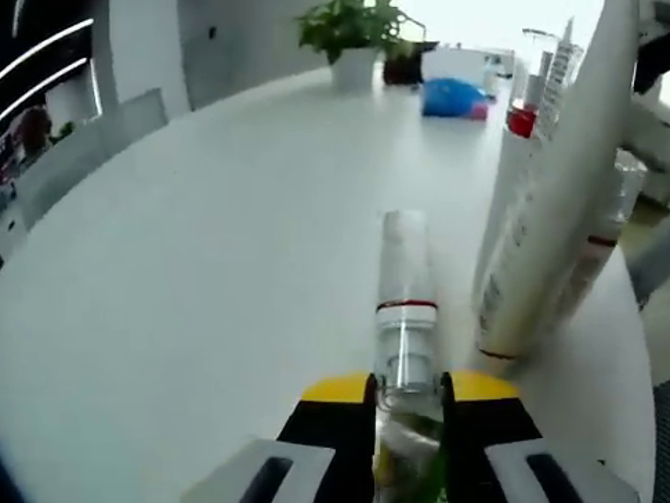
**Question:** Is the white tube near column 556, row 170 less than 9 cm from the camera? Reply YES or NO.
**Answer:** YES.

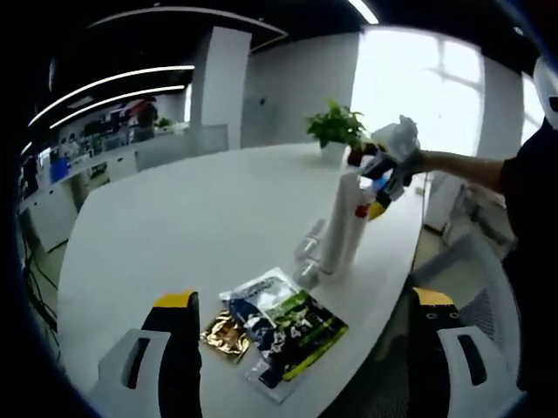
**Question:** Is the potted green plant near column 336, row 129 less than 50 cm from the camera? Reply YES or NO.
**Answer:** NO.

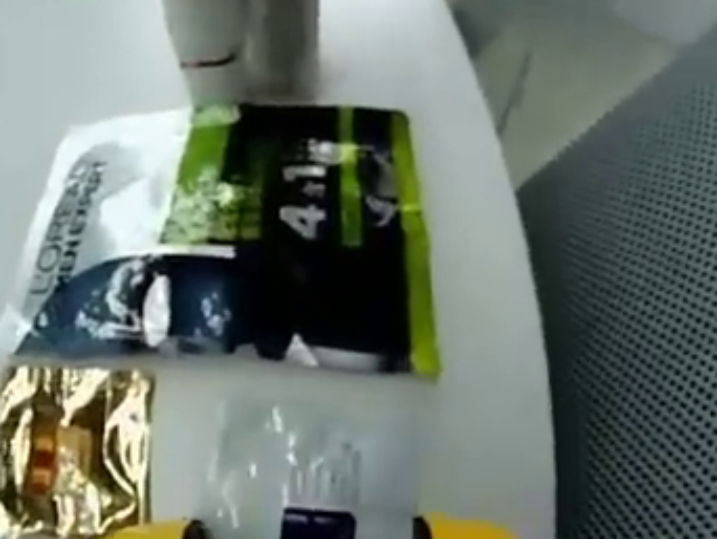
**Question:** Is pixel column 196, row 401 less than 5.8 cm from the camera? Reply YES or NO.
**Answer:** NO.

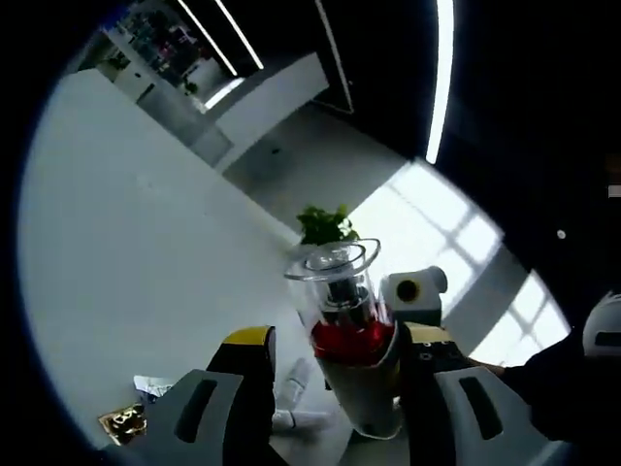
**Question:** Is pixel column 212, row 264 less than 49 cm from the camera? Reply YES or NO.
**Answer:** YES.

